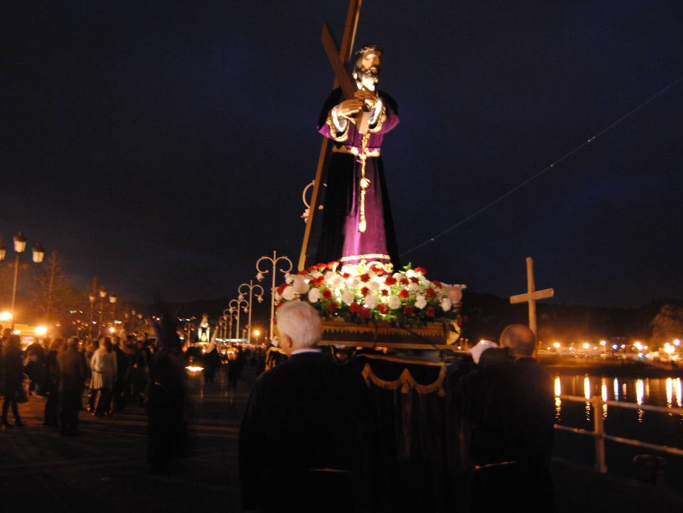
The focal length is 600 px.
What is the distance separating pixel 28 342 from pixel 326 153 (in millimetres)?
28004

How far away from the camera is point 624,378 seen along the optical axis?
68175 mm

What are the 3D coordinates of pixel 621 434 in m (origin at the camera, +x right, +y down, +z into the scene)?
(9.43, 6.00, 20.55)

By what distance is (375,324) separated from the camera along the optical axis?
653 cm

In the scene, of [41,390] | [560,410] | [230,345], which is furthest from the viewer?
[230,345]

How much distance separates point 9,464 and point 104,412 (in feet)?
23.3

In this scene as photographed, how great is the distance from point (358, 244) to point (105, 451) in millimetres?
5623

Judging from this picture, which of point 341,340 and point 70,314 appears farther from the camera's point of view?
point 70,314

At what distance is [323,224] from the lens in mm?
7891

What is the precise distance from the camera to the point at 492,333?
424 inches

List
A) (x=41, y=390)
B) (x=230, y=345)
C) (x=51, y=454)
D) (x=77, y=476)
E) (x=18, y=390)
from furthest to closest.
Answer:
1. (x=230, y=345)
2. (x=41, y=390)
3. (x=18, y=390)
4. (x=51, y=454)
5. (x=77, y=476)

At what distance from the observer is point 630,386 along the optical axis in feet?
167

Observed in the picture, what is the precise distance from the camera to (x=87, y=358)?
16.6 metres

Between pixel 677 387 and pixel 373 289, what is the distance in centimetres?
5460

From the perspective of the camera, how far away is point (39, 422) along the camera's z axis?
44.9ft

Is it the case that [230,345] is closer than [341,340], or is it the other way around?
[341,340]

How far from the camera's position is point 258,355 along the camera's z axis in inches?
1455

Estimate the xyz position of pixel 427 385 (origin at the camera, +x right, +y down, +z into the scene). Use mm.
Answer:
(825, 1236, 5827)

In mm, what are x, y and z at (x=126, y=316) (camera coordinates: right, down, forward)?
(-27237, 7518, 75540)

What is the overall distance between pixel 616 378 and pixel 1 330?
61.5 meters

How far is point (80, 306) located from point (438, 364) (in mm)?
57368

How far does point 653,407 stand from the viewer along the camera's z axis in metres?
7.09

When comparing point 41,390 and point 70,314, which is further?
point 70,314
